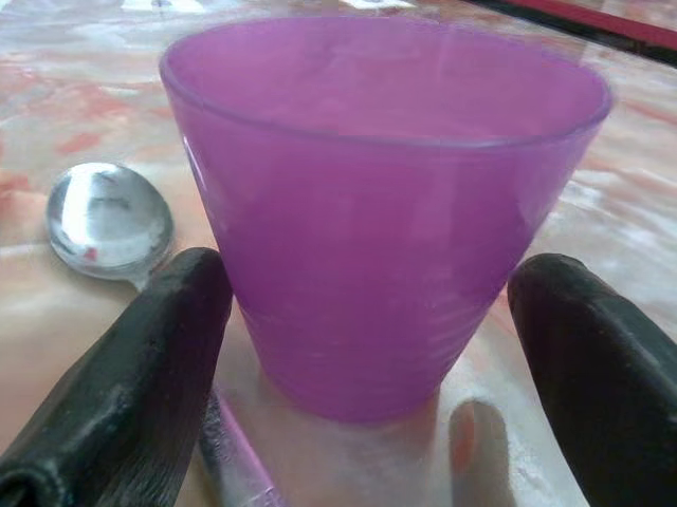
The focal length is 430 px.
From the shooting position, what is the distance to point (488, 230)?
61 millimetres

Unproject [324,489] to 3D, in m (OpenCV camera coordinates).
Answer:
(-0.003, 0.051, 0.091)

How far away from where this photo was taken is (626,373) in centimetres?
6.1

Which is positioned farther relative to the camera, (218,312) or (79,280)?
(79,280)

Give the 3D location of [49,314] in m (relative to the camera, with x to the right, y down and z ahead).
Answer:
(-0.086, 0.019, 0.125)

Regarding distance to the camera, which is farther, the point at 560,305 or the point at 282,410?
the point at 282,410

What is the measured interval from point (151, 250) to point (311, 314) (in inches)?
3.55

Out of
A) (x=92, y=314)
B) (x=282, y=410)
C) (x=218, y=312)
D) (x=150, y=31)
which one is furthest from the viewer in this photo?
(x=150, y=31)

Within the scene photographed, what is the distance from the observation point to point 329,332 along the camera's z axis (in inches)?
2.96

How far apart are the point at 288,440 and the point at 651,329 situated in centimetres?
7.6

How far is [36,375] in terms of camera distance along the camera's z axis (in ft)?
0.359

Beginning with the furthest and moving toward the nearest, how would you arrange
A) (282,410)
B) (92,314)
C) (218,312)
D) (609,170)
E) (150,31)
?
(150,31)
(609,170)
(92,314)
(282,410)
(218,312)

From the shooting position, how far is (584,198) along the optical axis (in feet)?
0.652

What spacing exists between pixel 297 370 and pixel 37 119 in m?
0.234

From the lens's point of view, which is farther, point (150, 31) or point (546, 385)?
point (150, 31)

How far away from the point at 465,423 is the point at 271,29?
0.330 feet

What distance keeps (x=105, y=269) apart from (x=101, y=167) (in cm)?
4.1

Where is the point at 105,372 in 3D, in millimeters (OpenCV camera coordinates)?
(-32, 17, 58)

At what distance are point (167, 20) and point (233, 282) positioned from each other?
0.487 metres

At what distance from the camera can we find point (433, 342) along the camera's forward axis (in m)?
0.082

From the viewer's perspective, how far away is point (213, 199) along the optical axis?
68mm

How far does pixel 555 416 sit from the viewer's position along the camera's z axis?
7.7 cm

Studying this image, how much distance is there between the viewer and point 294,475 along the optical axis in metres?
0.093
